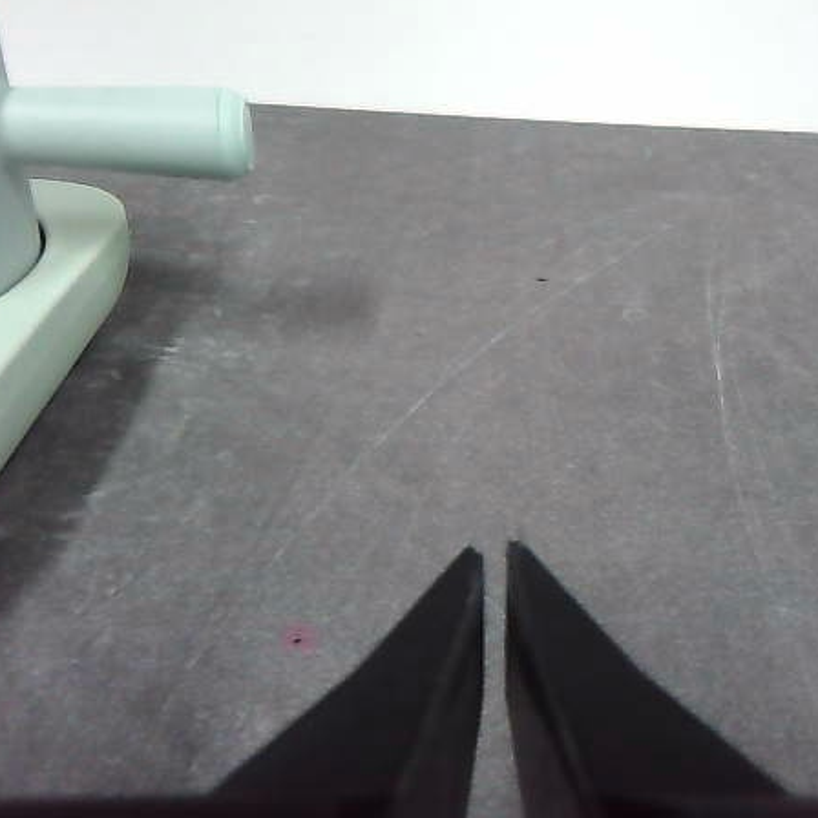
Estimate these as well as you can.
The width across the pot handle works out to 2.8 cm.
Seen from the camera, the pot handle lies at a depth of 27.9 cm.
